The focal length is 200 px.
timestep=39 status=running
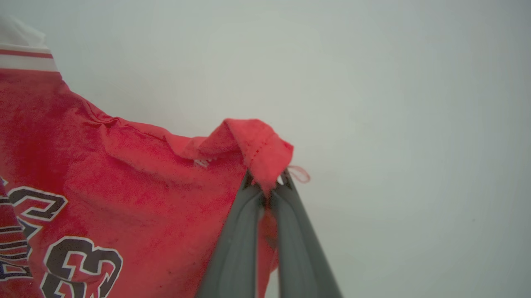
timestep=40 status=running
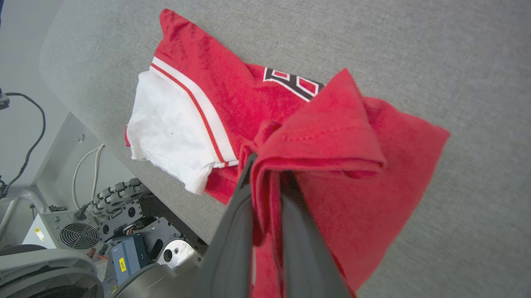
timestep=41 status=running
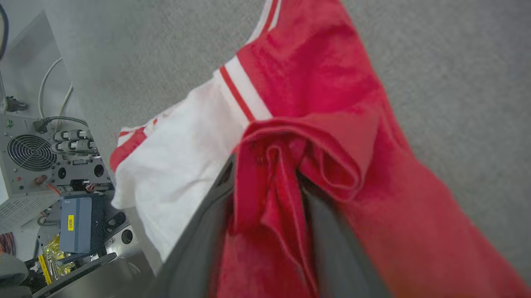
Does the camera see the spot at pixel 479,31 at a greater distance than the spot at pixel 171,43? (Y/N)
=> N
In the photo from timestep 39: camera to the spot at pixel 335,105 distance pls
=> approx. 345 millimeters
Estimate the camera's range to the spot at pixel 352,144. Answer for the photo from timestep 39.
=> approx. 351 millimeters
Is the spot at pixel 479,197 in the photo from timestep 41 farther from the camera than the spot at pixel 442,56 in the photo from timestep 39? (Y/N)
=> N
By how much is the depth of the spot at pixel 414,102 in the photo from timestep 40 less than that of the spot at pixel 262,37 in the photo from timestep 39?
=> 190 millimeters
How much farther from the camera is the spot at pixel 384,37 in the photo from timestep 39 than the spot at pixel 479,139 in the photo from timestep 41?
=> 217 millimeters
